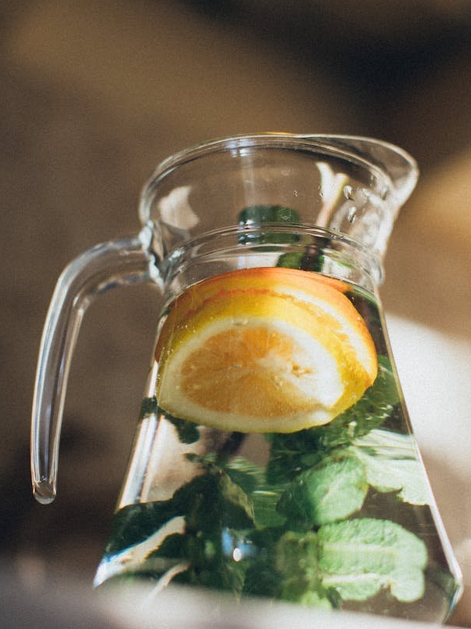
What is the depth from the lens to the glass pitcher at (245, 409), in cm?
26.9
